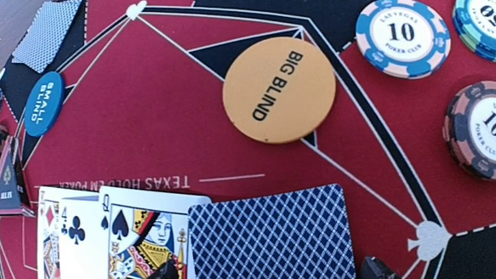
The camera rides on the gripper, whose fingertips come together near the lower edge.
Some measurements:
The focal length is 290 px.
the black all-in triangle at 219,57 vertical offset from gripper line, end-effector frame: up 6 centimetres
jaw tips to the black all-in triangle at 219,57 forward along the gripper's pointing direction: 8 centimetres
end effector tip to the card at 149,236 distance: 6 centimetres
